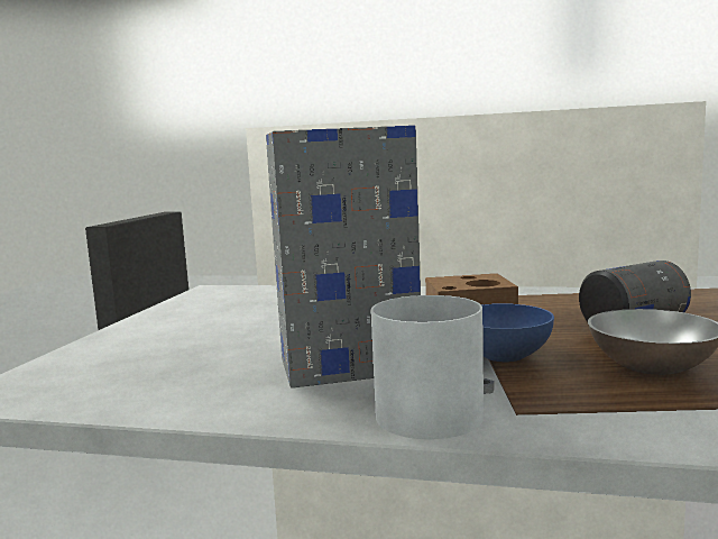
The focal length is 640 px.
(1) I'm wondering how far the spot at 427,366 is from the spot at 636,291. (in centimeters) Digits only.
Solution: 34.5
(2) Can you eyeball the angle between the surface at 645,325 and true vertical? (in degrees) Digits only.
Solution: 29
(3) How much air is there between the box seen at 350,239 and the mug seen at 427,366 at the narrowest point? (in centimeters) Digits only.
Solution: 3.3
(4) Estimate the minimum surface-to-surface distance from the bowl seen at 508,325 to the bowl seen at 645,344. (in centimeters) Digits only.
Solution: 3.3
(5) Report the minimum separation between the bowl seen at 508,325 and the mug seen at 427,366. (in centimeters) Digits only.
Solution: 5.4
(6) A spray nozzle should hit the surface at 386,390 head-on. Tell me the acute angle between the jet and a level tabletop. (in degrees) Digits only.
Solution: 0
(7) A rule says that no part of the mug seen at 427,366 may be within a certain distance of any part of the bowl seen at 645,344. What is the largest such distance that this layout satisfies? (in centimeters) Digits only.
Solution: 14.2
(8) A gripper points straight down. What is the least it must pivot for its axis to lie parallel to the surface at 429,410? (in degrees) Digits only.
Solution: 0
